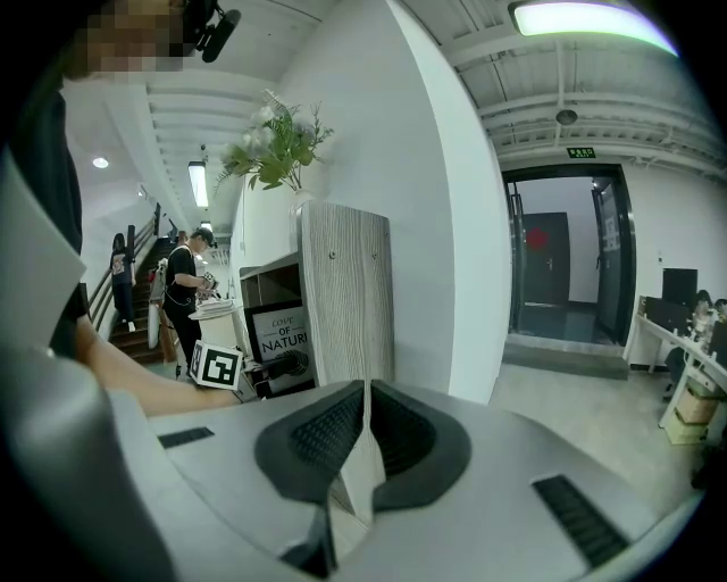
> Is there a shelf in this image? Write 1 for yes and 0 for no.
1
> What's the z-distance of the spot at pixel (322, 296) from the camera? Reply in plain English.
About 0.168 m.
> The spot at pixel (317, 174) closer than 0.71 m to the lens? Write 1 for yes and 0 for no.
1
